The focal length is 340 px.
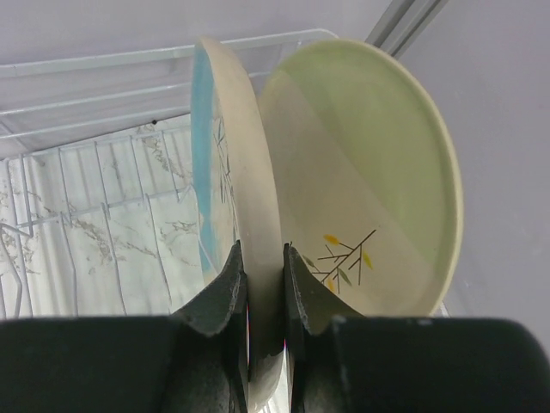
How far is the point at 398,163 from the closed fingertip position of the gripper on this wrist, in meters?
0.084

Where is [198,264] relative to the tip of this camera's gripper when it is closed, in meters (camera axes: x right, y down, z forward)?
(-0.069, 0.034, 0.172)

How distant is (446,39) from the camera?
11.38 inches

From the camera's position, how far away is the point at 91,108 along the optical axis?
0.936 ft

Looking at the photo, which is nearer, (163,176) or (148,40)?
(148,40)

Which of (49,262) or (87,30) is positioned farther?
(49,262)

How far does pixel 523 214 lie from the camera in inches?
10.87

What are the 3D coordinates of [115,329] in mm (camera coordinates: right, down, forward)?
(-16, 13, 34)

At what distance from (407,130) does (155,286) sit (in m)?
0.252

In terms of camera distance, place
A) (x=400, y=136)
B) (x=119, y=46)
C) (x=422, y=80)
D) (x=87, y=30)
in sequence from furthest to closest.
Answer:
(x=422, y=80)
(x=119, y=46)
(x=87, y=30)
(x=400, y=136)

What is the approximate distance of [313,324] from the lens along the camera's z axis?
2.68 inches

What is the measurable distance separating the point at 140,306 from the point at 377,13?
0.348m

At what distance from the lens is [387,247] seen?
0.610 feet

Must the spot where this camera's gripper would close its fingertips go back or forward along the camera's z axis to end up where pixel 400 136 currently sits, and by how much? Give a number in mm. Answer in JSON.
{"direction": "forward", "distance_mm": 21}

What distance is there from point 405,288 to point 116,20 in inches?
9.51

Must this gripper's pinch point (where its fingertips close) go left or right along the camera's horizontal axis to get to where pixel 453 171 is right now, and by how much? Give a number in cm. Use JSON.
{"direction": "right", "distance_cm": 8.6}

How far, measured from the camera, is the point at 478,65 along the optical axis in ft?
0.890

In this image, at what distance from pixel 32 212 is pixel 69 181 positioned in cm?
4.1

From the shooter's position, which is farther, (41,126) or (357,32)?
(357,32)

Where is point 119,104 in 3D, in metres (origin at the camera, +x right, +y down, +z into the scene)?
(-0.135, -0.090, 0.293)

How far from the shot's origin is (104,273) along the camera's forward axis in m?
0.303

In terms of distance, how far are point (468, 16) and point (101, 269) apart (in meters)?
0.377

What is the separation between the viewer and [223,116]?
11.6 centimetres

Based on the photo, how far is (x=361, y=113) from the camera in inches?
7.03

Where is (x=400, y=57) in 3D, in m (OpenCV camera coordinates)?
(0.131, -0.154, 0.342)

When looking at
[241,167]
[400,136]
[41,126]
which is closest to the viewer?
[241,167]
